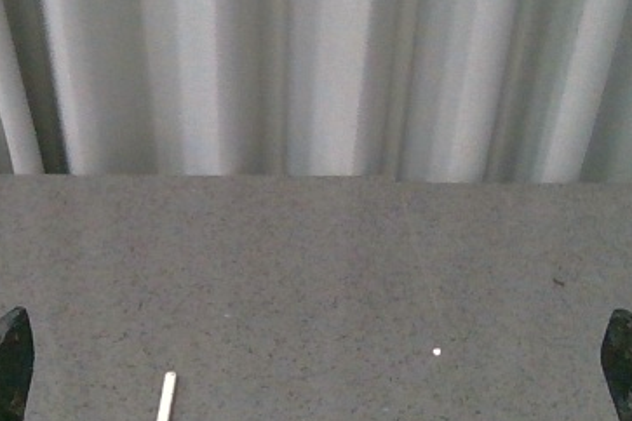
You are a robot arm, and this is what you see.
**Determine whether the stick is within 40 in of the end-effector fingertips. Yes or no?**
yes

